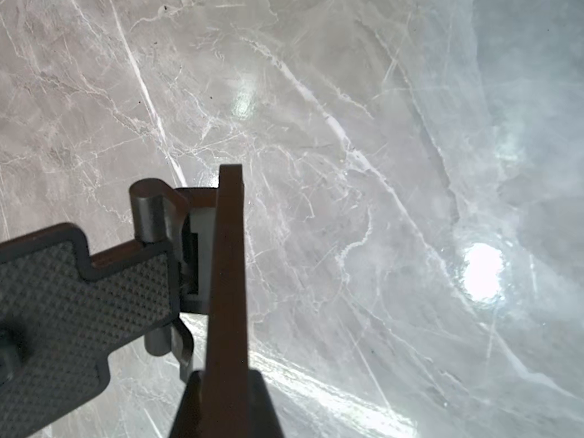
> Looking at this photo, what's the depth of point (145, 402) in millimeters?
309 millimeters
> Identify the one closer to the camera: point (51, 86) or point (348, 408).
point (348, 408)
> Between point (208, 397) and point (375, 50), what's closest to the camera?
point (208, 397)
> Estimate the distance between the camera and point (356, 165). (Unit: millimeters)
278 millimeters
> What's the z-distance of point (440, 268) from the camera in millimeters?
264 millimeters
